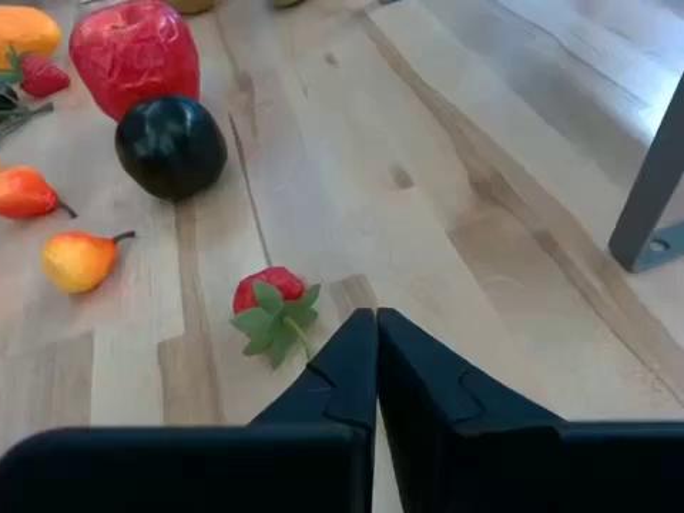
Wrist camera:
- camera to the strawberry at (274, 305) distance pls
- 18.1 centimetres
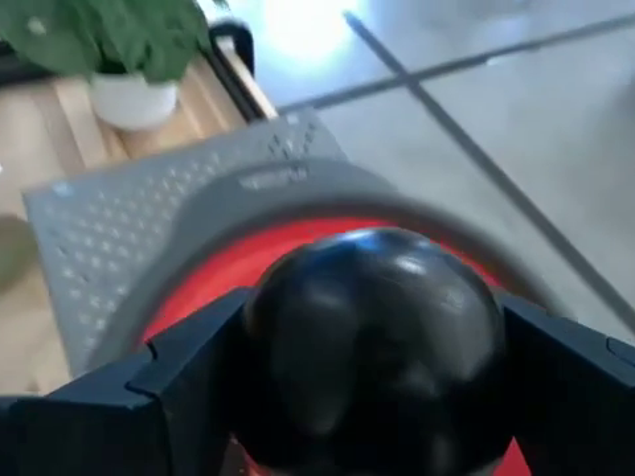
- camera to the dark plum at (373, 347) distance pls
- 7.3 centimetres
